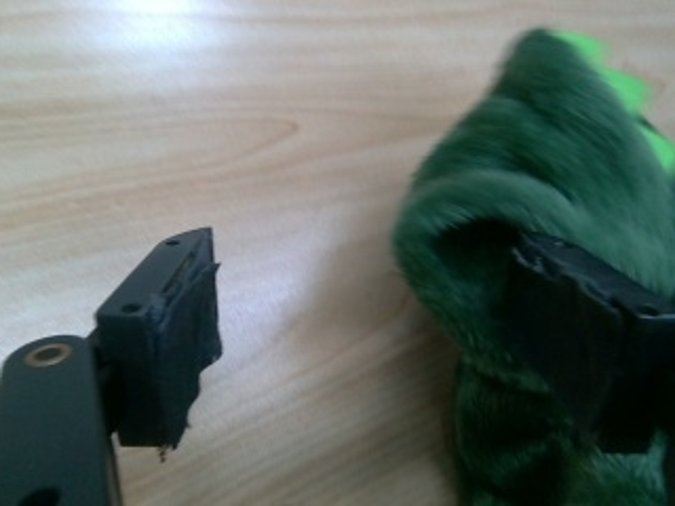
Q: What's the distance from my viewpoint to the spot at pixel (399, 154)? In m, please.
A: I'd estimate 0.17m.
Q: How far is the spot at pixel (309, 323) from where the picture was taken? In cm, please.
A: Approximately 13cm.
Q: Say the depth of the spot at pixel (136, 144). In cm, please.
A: Around 14cm.
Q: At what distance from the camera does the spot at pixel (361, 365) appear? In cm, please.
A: Its depth is about 14cm.
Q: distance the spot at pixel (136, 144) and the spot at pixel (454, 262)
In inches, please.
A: Just about 4in.
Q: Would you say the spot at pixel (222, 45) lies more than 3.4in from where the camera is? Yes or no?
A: yes
